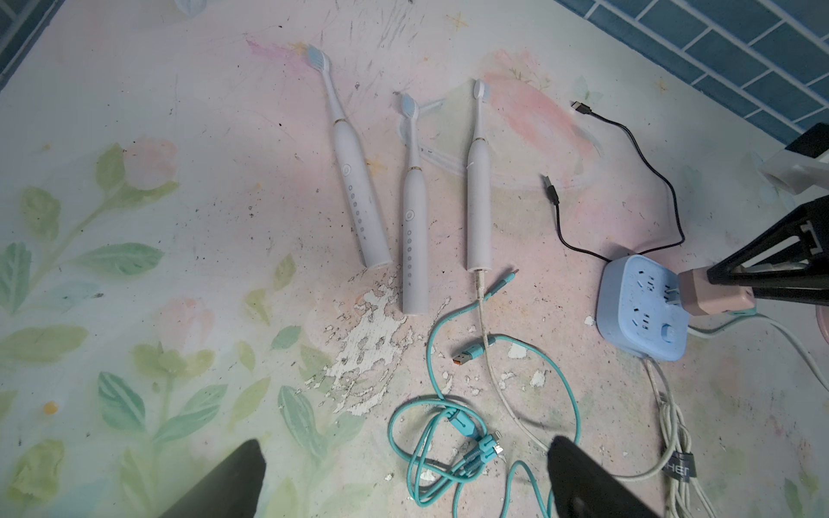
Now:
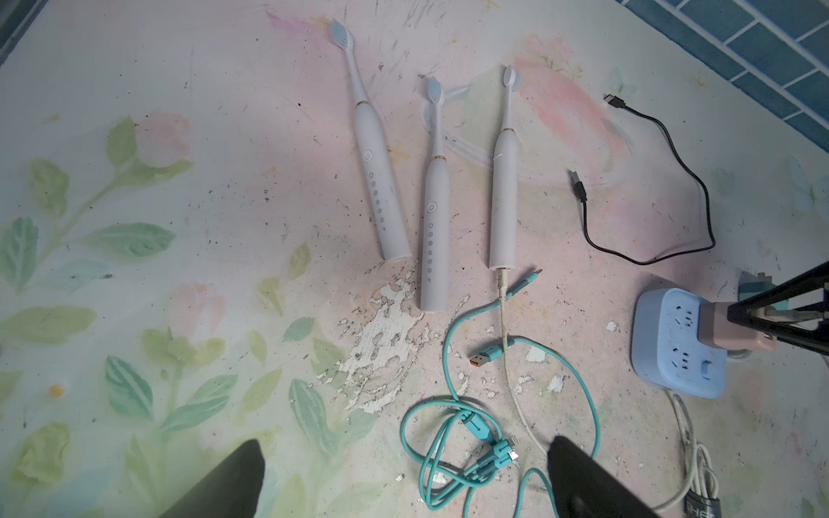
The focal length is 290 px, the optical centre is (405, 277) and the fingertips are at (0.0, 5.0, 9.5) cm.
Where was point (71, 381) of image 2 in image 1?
[65, 398]
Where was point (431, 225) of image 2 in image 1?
[409, 232]
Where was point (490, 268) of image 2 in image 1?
[468, 270]
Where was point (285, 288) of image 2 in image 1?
[271, 299]
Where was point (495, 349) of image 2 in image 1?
[477, 347]
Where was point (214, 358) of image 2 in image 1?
[204, 369]
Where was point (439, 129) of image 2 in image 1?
[414, 141]
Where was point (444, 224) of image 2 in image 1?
[422, 231]
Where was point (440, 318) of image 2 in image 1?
[423, 320]
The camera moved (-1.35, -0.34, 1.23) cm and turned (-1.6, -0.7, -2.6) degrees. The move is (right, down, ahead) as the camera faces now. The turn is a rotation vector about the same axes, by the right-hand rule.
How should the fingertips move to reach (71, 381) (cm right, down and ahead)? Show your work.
Same point in image 1: (65, 398)
Lens distortion: small
Without the rotation = (65, 398) rotated by (1.6, 0.7, 2.6) degrees = (72, 372)
Disparity in y = 372 - 381 = -9 px, too small to triangulate
Depth ≈ 19.7 cm
Right of the camera ≈ -22.7 cm
Down from the camera ≈ 6.5 cm
From the fingertips = (right, down, depth) - fingertips = (-22.7, 6.5, 19.7) - (0.0, 5.0, 9.5) = (-22.7, 1.5, 10.2) cm
Between the fingers? no
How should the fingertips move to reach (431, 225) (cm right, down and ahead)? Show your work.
Same point in image 1: (409, 232)
Lens distortion: small
Without the rotation = (409, 232) rotated by (1.6, 0.7, 2.6) degrees = (415, 224)
Disparity in x = 415 - 431 = -16 px
Pixels from centre = 415 - 405 = 10 px
Depth = (focal length * move right - pixels from centre * move ahead) / disparity = (290 * (-1.35) - 10 * 1.23) / (-16) = (-391.5 - 12.3) / (-16) = -403.8 / (-16) = 25.2 cm
Right of the camera ≈ 2.3 cm
Down from the camera ≈ -4.2 cm
From the fingertips = (right, down, depth) - fingertips = (2.3, -4.2, 25.2) - (0.0, 5.0, 9.5) = (2.3, -9.2, 15.7) cm
Between the fingers? no
